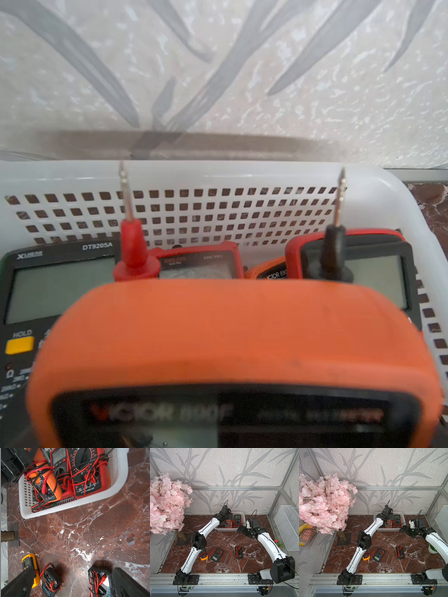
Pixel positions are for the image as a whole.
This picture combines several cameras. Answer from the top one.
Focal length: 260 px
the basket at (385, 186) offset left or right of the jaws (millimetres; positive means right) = 130
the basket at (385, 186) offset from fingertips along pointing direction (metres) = 0.149
